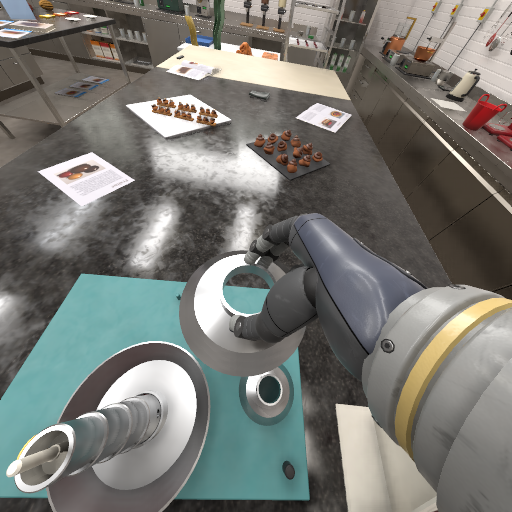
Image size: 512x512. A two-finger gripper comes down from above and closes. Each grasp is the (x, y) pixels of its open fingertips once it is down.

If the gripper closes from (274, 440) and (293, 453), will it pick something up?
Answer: No

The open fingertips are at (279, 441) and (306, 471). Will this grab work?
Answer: No

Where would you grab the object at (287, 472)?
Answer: [[279, 479], [294, 457]]

